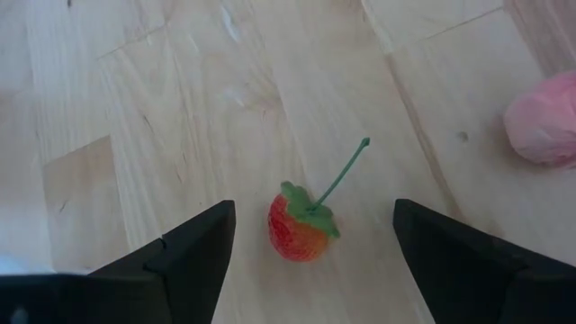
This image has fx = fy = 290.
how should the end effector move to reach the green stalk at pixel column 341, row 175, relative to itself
0.009 meters to the right, 0.014 meters up and 0.006 meters forward
